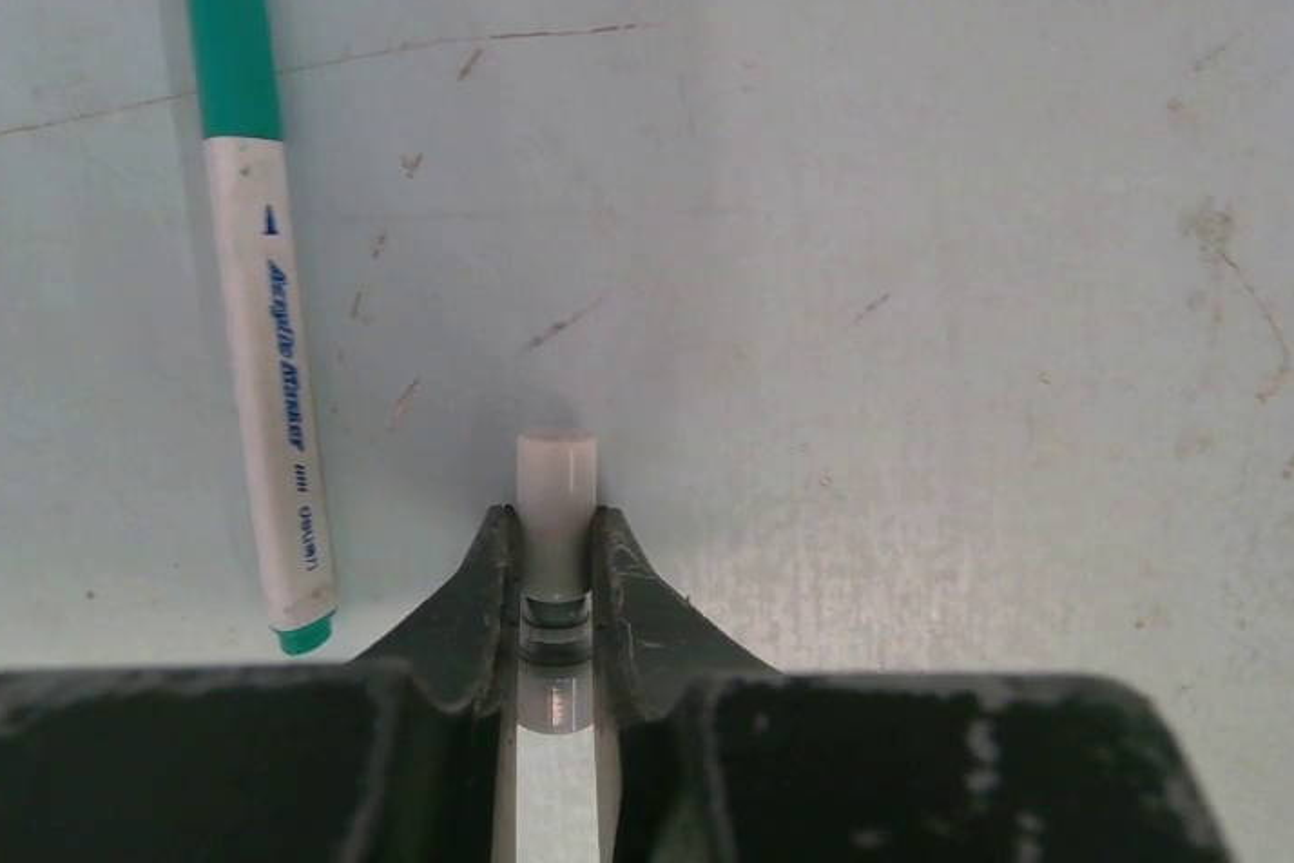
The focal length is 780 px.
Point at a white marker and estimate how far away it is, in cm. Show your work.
Pixel: (287, 454)
Opposite edges: (227, 325), (300, 317)
Span in the image = √((300 - 227)² + (325 - 317)²) = 73 px
Real span ≈ 1.2 cm
Distance from the camera = focal length × real span / span in the image = 780 × 1.2 / 73 = 12.8 cm
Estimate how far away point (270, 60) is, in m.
0.128
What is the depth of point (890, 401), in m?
0.149
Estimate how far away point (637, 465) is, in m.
0.150
